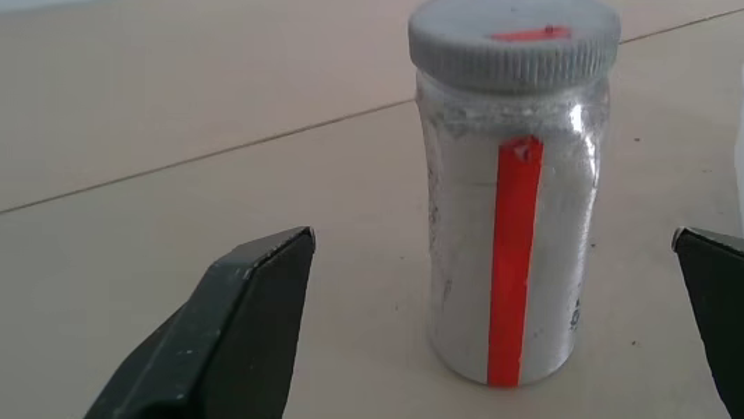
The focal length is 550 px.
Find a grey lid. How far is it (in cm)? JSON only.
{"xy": [486, 38], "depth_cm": 11.8}
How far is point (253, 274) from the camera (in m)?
0.075
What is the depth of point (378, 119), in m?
0.330
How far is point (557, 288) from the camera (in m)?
0.157
